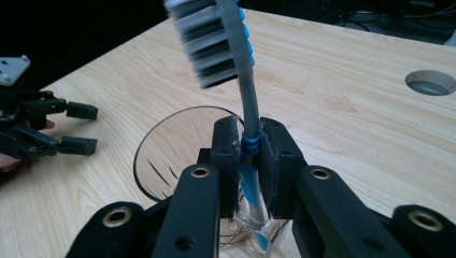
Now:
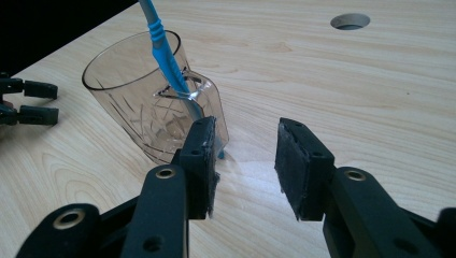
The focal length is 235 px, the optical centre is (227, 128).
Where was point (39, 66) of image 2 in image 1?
[81, 73]
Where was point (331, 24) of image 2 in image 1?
[406, 80]
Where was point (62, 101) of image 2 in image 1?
[101, 125]
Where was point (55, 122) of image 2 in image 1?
[93, 151]
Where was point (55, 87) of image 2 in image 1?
[96, 110]
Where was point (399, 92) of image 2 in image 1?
out of view
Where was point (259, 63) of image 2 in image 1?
[317, 122]
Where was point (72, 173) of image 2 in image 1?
hidden
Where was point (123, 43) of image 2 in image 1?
[179, 116]
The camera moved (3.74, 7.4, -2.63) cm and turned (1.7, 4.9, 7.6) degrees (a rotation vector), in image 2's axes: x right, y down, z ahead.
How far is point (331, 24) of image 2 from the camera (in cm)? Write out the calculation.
Match in image 1: (406, 80)
Lens distortion: small
Corrected for the turn = (406, 80) rotated by (-1.7, -4.9, -7.6) degrees = (368, 69)
Parallax in y = 69 - 24 = 45 px
Pixels from centre = 69 - 128 = -59 px
Depth = (focal length · move down - pixels from centre · move ahead) / parallax = (235 · 7.4 - (-59) · (-2.63)) / 45 = (1739 - 155.17) / 45 = 1583.83 / 45 = 35.2 cm
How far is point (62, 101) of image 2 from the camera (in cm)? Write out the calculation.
Match in image 1: (101, 125)
Lens distortion: small
Corrected for the turn = (101, 125) rotated by (-1.7, -4.9, -7.6) degrees = (75, 151)
Parallax in y = 151 - 101 = 50 px
Pixels from centre = 151 - 128 = 23 px
Depth = (focal length · move down - pixels from centre · move ahead) / parallax = (235 · 7.4 - 23 · (-2.63)) / 50 = (1739 - (-60.49)) / 50 = 1799.49 / 50 = 36.0 cm
